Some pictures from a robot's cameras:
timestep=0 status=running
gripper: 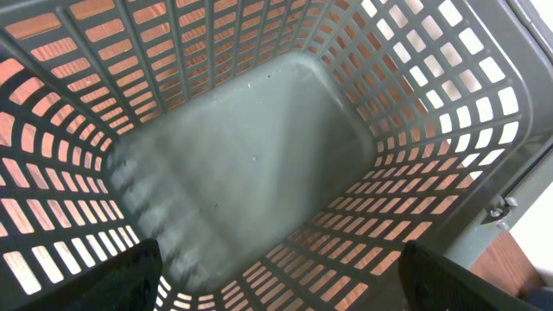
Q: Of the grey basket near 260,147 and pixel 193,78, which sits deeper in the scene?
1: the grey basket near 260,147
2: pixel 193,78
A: 1: the grey basket near 260,147
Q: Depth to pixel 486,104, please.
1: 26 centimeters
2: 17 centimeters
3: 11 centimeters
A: 1: 26 centimeters
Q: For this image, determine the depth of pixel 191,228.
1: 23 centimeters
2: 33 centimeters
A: 2: 33 centimeters
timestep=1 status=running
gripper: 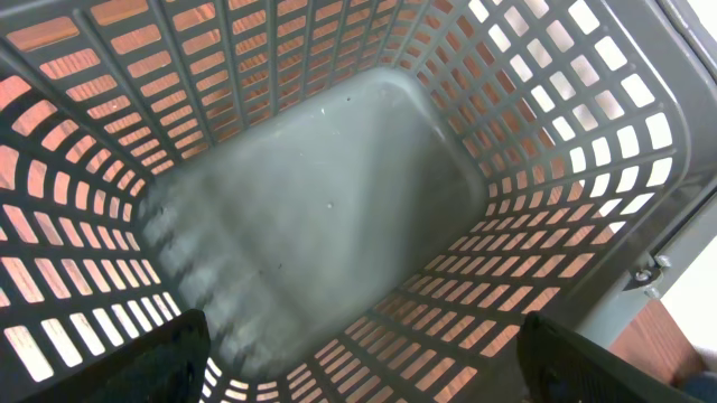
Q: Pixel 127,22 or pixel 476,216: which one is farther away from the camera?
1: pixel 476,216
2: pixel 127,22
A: 1: pixel 476,216
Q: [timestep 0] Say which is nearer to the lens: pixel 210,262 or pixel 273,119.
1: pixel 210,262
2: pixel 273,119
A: 1: pixel 210,262
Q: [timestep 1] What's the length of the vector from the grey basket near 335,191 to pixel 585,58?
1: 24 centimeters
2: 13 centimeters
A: 1: 24 centimeters
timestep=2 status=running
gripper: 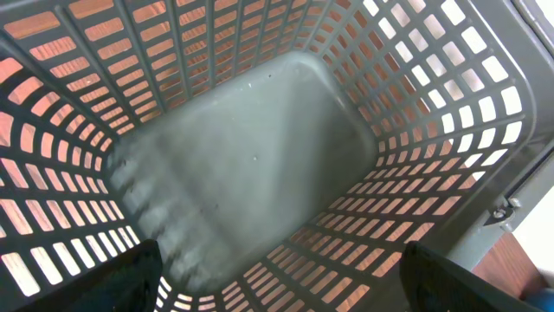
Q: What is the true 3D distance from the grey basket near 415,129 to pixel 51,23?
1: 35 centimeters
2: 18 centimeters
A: 1: 35 centimeters
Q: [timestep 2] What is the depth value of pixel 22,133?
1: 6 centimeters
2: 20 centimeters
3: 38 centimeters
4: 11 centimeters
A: 2: 20 centimeters
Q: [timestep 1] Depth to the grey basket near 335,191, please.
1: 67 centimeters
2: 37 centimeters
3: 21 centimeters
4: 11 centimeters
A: 2: 37 centimeters
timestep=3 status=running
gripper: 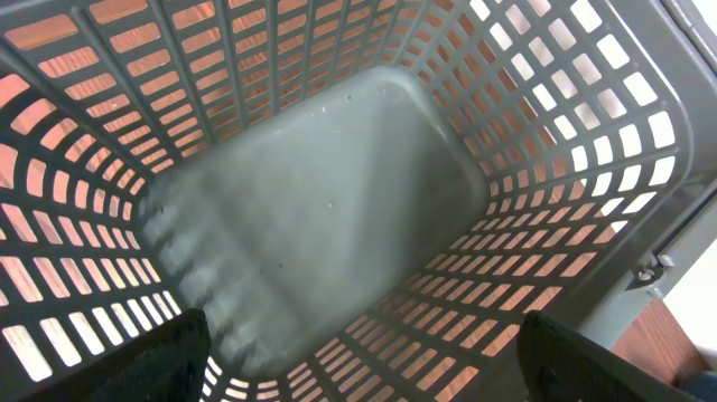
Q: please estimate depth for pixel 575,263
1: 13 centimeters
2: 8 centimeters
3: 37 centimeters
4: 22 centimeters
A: 4: 22 centimeters
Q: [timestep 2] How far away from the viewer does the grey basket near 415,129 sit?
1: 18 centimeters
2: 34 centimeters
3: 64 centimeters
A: 2: 34 centimeters
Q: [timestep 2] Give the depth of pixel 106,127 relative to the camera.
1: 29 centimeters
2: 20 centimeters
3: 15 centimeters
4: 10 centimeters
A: 1: 29 centimeters
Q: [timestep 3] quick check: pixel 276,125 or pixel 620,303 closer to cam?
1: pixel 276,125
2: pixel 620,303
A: 2: pixel 620,303
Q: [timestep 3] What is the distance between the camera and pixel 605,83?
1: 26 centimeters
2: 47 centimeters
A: 1: 26 centimeters
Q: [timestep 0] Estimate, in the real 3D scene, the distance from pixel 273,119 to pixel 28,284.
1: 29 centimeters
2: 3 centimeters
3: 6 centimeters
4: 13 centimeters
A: 1: 29 centimeters
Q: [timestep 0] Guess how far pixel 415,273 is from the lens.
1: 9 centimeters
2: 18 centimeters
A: 1: 9 centimeters
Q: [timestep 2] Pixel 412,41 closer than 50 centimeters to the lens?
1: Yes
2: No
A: 1: Yes
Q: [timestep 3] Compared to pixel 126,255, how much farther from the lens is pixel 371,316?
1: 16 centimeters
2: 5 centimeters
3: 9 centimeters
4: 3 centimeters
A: 2: 5 centimeters
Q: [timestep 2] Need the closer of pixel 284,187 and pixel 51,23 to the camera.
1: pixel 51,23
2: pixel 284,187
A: 1: pixel 51,23
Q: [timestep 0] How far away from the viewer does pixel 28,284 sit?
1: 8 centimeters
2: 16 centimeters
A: 2: 16 centimeters
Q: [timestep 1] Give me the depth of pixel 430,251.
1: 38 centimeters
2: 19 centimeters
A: 1: 38 centimeters
